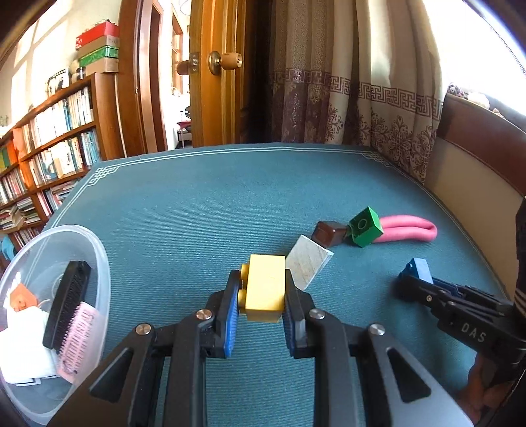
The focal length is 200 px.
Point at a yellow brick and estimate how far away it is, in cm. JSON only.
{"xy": [264, 285], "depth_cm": 9.8}
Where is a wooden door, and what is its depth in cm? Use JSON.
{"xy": [214, 85], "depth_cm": 44.2}
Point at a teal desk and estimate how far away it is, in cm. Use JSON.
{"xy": [204, 204], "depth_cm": 25.6}
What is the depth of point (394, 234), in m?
0.20
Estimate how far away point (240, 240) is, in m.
0.21
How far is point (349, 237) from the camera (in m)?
0.21
